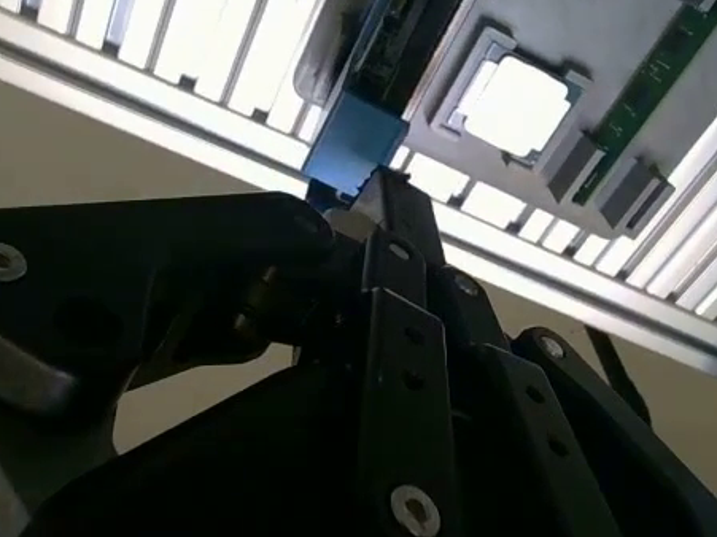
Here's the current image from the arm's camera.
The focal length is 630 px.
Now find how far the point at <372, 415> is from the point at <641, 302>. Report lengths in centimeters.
approx. 35.8 centimetres
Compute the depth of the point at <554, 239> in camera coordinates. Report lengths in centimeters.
approx. 36.6 centimetres
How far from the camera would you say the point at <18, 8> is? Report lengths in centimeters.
approx. 30.0 centimetres
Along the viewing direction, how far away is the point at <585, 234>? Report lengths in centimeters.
approx. 36.6 centimetres
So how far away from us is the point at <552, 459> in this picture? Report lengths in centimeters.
approx. 8.1 centimetres
